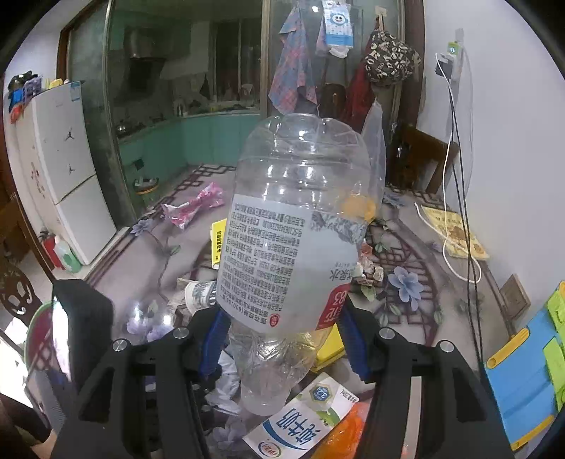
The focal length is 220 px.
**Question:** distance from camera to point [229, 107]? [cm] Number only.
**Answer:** 249.0

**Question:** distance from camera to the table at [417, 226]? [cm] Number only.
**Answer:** 46.9

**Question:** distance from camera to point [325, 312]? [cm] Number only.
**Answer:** 8.5

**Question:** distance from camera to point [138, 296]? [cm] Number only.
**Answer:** 29.0

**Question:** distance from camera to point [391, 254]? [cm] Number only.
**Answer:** 38.9

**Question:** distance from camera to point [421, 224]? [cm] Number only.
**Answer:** 47.7

